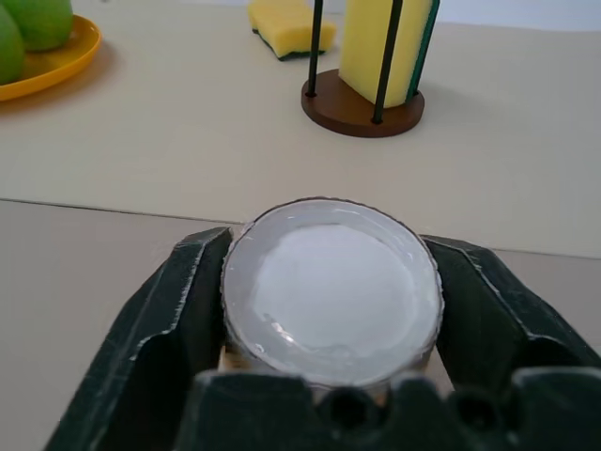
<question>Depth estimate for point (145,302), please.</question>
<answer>Somewhere near 6.2 cm.</answer>
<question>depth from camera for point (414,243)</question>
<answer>Roughly 8.2 cm.</answer>
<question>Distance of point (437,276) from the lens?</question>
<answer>About 7.8 cm from the camera.</answer>
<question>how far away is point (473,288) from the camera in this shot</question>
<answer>I'd say 7.1 cm.</answer>
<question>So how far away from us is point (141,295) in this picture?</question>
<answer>Depth: 6.3 cm.</answer>
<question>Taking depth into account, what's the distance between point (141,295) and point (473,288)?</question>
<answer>approx 6.1 cm</answer>
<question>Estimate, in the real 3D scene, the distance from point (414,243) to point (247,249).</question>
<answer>It comes to 3.7 cm.</answer>
